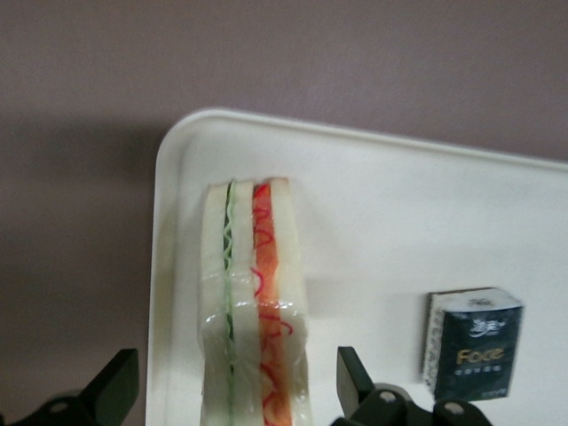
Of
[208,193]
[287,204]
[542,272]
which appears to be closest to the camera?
[287,204]

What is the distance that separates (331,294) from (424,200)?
0.277 ft

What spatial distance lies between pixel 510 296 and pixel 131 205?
0.24 metres

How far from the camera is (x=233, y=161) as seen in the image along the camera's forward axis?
201 mm

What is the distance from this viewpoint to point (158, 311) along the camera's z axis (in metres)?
0.22

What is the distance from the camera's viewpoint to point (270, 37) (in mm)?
188

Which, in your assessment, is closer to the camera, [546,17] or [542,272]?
[546,17]

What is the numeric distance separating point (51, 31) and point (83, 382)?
8.56 inches

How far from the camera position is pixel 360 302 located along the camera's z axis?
229 millimetres

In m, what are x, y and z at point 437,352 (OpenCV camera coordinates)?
(0.096, 0.086, 0.217)

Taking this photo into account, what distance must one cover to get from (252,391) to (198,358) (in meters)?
0.10

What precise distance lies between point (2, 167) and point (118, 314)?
0.11 metres

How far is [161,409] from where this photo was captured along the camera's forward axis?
24.0cm

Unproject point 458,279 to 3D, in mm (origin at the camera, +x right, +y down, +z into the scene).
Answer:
(115, 41, 230)

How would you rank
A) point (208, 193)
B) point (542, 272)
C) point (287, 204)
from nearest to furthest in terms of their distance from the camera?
point (287, 204)
point (208, 193)
point (542, 272)

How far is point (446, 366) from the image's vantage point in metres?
0.21

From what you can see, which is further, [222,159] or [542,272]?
[542,272]

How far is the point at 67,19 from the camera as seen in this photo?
178 millimetres

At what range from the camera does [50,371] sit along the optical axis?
0.23 m

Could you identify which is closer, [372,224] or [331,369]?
[372,224]

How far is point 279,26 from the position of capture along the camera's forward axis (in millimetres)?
187

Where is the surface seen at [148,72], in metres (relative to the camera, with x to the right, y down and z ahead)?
(-0.076, -0.080, 0.188)

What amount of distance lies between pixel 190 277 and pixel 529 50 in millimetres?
244
